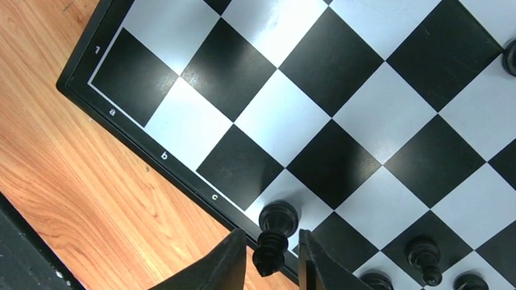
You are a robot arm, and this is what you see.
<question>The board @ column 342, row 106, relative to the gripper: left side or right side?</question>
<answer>Right</answer>
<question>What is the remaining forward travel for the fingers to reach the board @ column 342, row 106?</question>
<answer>4.4 cm</answer>
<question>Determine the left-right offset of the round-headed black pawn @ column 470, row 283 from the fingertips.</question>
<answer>9.6 cm right</answer>
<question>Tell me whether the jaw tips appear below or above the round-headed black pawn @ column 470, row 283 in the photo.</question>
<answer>Above</answer>
